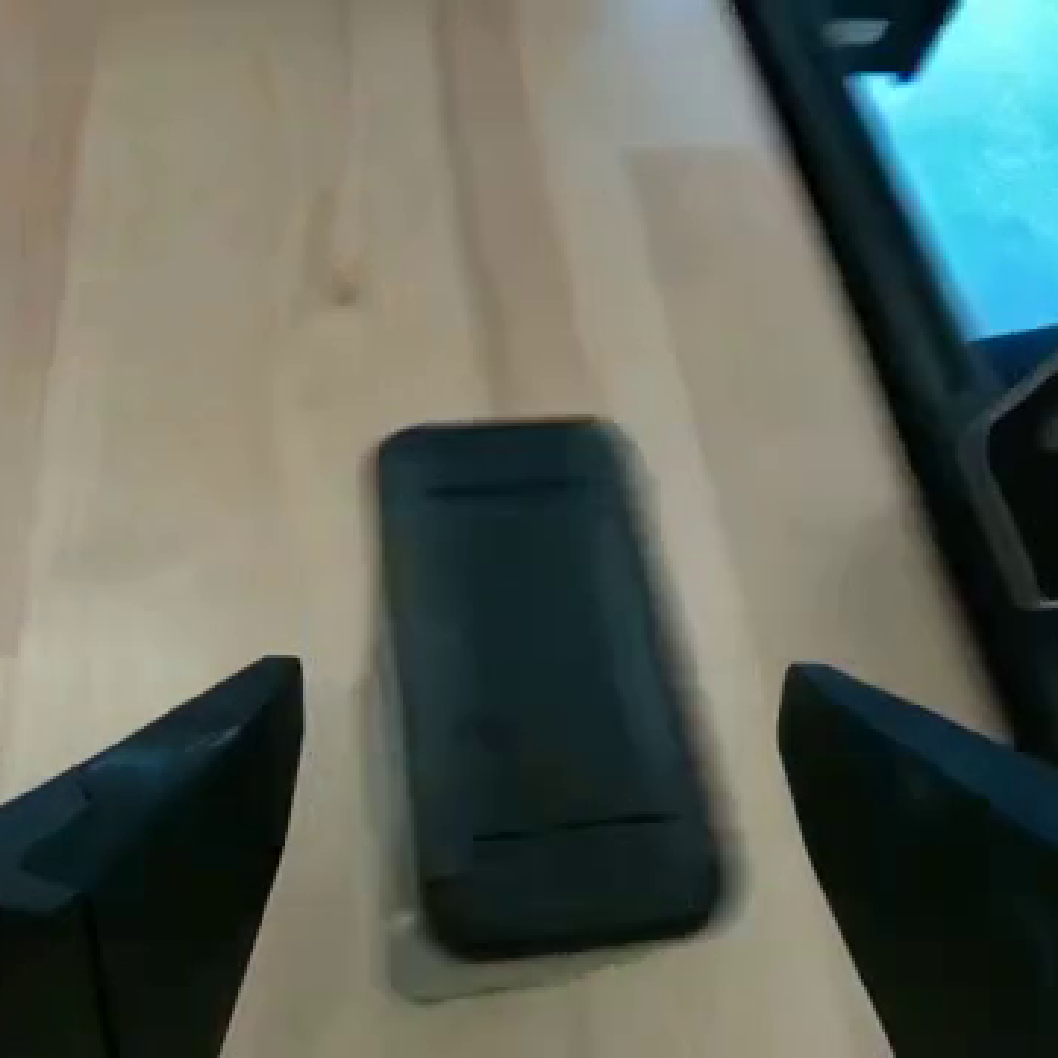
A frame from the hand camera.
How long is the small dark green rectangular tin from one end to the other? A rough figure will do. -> approx. 2 in
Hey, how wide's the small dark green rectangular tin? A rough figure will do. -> approx. 1 in
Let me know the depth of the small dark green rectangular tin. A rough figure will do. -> approx. 4 in
